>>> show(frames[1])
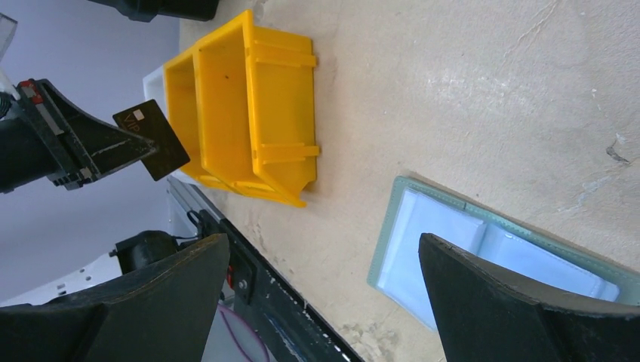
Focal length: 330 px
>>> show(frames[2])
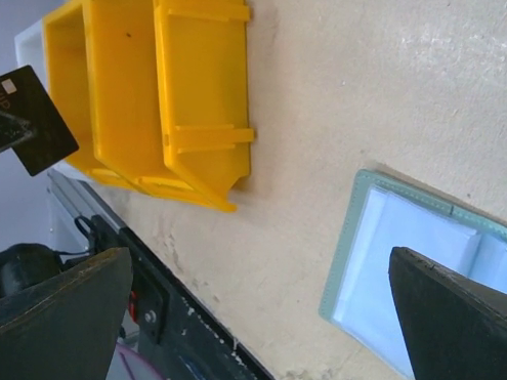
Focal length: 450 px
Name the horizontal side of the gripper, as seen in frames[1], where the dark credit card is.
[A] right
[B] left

[B]

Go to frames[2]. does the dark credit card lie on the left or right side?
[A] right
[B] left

[B]

